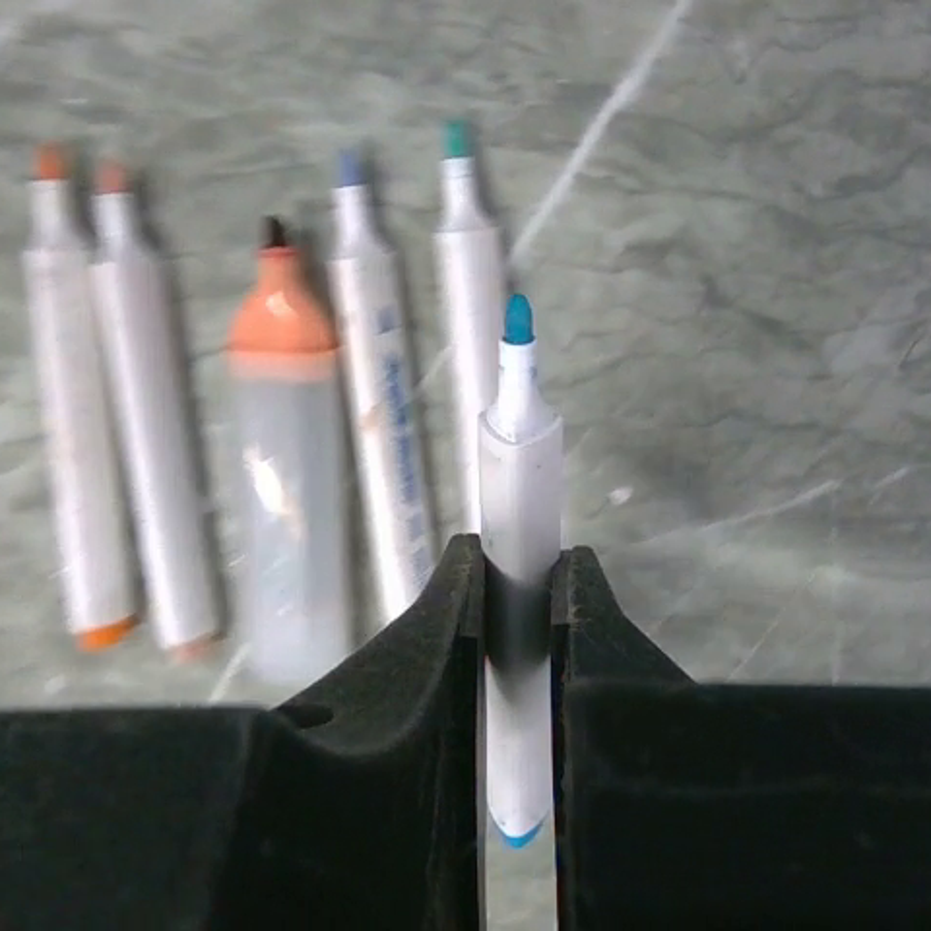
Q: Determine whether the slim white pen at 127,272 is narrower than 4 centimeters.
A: yes
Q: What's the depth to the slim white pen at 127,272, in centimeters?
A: The slim white pen at 127,272 sits about 17.3 centimeters away.
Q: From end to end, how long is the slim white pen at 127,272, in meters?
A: 0.110 meters or so.
